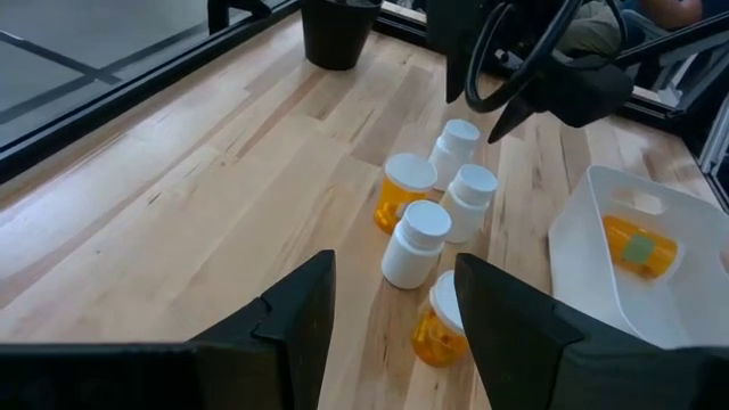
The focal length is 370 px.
Query: would moving the gripper left put more distance between it and the bottle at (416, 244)?
Result: yes
Query: would moving the gripper left put more distance between it and the white cap at (411, 172)?
Result: yes
Query: Up or down in the image: which way must the white cap at (411, 172) move to reach the bottle?
Result: down
